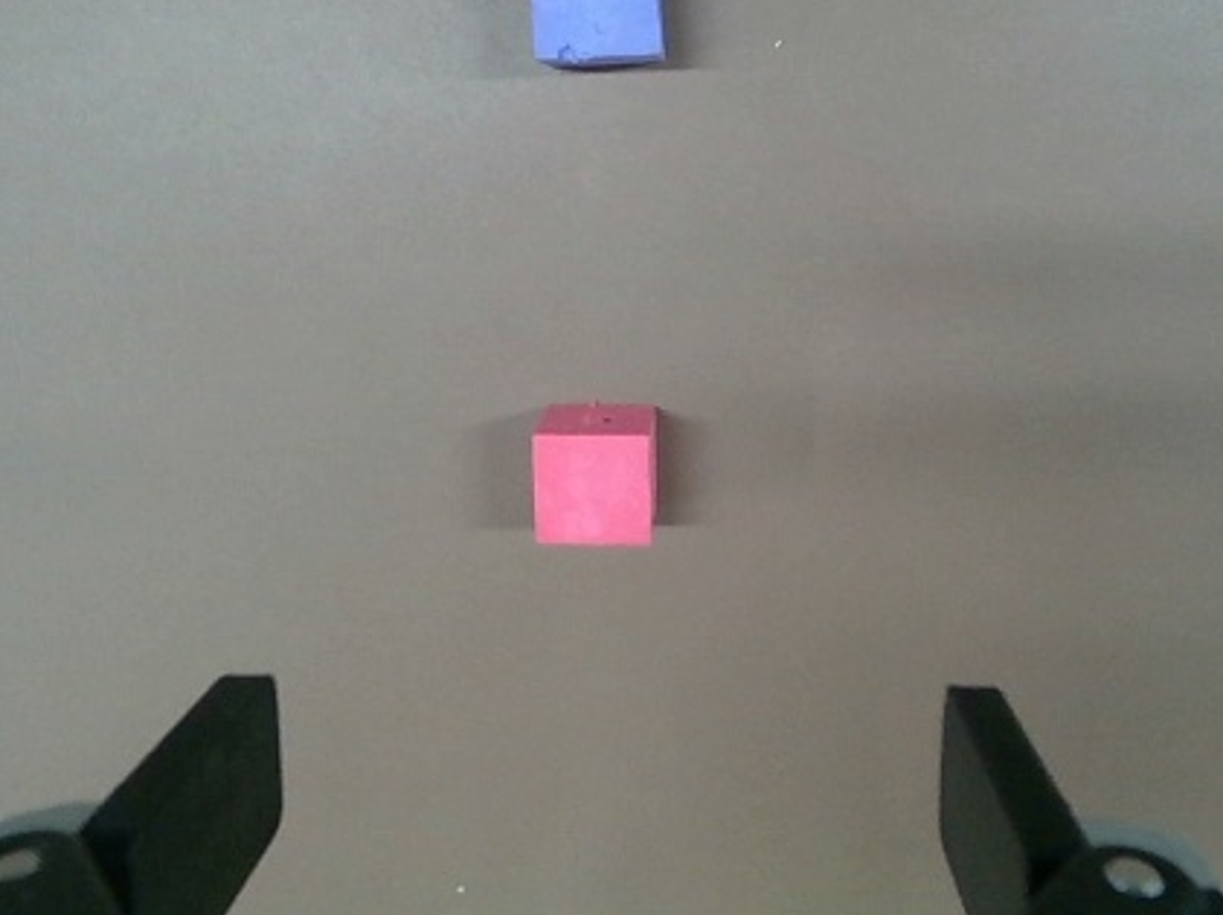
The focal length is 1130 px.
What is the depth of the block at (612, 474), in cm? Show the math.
Real span ≈ 6.1 cm
Edges: (535, 474), (655, 474)
Apparent span = 655 - 535 = 120 px
Distance from the camera = focal length · real span / apparent span = 1130 · 6.1 / 120 = 57.4 cm
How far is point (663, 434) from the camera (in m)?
0.63
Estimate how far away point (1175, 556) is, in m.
0.64
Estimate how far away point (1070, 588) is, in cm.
64.2
